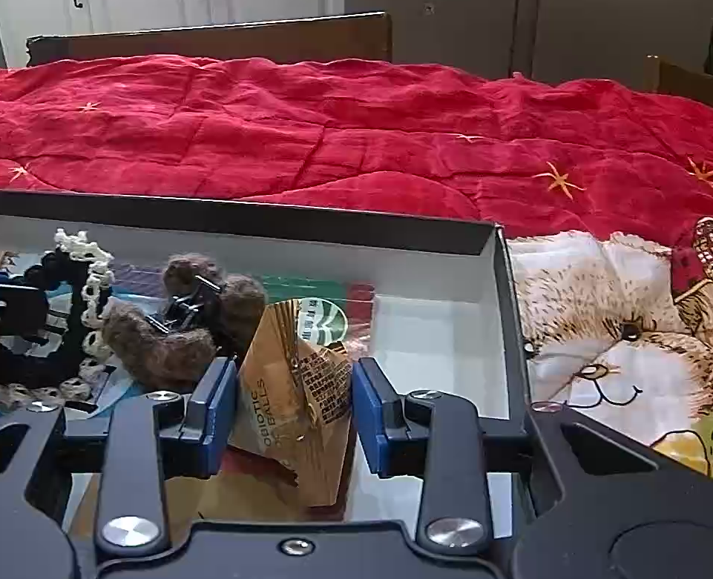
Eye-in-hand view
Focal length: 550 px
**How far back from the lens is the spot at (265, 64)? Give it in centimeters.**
41.9 cm.

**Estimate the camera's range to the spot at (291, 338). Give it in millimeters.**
136 mm.

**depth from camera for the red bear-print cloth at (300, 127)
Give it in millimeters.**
350 mm.

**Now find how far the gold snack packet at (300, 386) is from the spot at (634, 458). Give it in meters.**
0.083 m.

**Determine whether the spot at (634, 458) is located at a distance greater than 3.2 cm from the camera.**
Yes.

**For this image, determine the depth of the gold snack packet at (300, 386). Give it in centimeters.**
13.5 cm.

